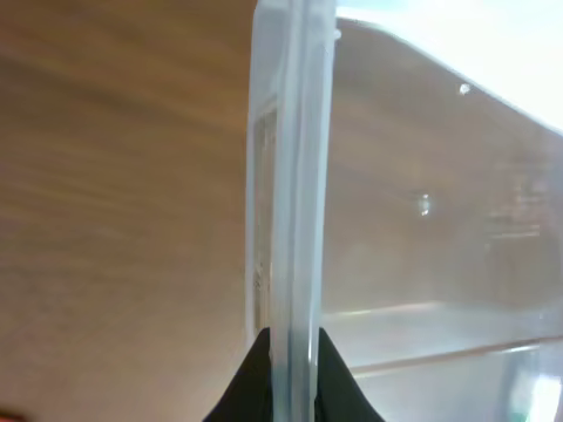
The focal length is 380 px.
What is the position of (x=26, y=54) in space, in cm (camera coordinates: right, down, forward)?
(-16.4, -10.1, 25.0)

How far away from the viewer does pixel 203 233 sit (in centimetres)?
30.0

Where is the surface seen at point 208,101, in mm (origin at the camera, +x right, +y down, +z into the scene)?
(-58, -86, 302)

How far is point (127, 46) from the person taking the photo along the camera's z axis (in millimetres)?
276

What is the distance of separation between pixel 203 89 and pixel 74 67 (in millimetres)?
88

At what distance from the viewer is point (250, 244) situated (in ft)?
1.039

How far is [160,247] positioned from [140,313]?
0.049 metres

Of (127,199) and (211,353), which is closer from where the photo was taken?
(127,199)

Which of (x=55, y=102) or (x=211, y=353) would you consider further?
(x=211, y=353)

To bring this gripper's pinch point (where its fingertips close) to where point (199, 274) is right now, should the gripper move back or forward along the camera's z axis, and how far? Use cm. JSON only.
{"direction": "forward", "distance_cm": 20.3}

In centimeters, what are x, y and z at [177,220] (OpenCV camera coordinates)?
(-7.8, 0.8, 29.0)

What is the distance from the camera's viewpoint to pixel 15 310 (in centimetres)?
24.5

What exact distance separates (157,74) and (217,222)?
119mm

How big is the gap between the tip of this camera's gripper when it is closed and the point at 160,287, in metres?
0.212

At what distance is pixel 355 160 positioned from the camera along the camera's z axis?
377mm

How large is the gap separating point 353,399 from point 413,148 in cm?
38.1

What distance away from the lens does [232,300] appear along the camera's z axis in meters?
0.309

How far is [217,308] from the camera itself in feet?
0.996

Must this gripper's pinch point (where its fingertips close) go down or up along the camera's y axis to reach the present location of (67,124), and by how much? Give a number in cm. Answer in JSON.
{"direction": "up", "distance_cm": 9.2}

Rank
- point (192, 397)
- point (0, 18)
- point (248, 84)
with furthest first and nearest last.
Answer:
point (248, 84), point (192, 397), point (0, 18)

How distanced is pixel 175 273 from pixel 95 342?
6.9cm

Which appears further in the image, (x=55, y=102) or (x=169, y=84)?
(x=169, y=84)

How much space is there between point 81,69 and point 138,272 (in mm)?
145

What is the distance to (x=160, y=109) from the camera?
28.6cm

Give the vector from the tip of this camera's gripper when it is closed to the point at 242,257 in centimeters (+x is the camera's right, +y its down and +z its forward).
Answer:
(-3.5, 0.4, 21.8)

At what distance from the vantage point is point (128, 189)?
276 mm

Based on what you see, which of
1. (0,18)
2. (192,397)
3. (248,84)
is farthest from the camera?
(248,84)
